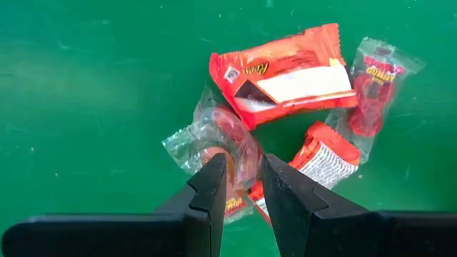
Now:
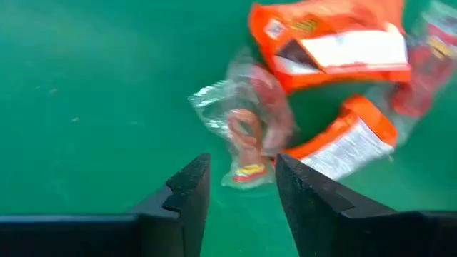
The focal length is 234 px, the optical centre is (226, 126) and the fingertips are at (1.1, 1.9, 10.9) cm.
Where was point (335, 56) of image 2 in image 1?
[289, 91]
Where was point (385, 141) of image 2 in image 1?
[348, 161]
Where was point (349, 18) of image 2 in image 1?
[296, 59]
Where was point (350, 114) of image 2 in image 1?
[312, 141]
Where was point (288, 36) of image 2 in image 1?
[244, 79]
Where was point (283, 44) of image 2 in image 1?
[240, 87]
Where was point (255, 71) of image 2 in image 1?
[219, 113]
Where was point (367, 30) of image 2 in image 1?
[314, 67]
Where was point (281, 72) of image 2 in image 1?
[243, 111]
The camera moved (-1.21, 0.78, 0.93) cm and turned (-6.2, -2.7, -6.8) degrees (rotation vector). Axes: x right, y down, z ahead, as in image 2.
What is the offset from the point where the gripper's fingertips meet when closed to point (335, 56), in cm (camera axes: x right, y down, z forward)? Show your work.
Match in image 1: (289, 91)
Lens distortion: small
Without the rotation = (289, 91) rotated by (6.2, 2.7, 6.8) degrees = (308, 73)
Disparity in x = 308 - 335 = -27 px
Pixels from centre = 308 - 226 = 82 px
Depth = (focal length * move right - pixels from centre * move ahead) / disparity = (234 * (-1.21) - 82 * 0.93) / (-27) = (-283.14 - 76.26) / (-27) = -359.4 / (-27) = 13.3 cm
Right of the camera: about 6.3 cm
Down from the camera: about -4.1 cm
Offset = (right, down, depth) - fingertips = (6.3, -4.1, 13.3) - (1.1, 1.9, 10.9) = (5.2, -6.0, 2.4) cm
If I closed now, would that point be between the fingertips? no
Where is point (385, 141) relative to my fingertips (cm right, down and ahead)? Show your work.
Match in image 1: (348, 161)
Lens distortion: small
Without the rotation = (348, 161) rotated by (6.2, 2.7, 6.8) degrees = (357, 151)
Disparity in x = 357 - 385 = -28 px
Pixels from centre = 357 - 226 = 131 px
Depth = (focal length * move right - pixels from centre * move ahead) / disparity = (234 * (-1.21) - 131 * 0.93) / (-28) = (-283.14 - 121.83) / (-28) = -404.97 / (-28) = 14.5 cm
Right of the camera: about 10.0 cm
Down from the camera: about 0.9 cm
Offset = (right, down, depth) - fingertips = (10.0, 0.9, 14.5) - (1.1, 1.9, 10.9) = (8.9, -1.0, 3.6) cm
If I closed now, would that point be between the fingertips? no
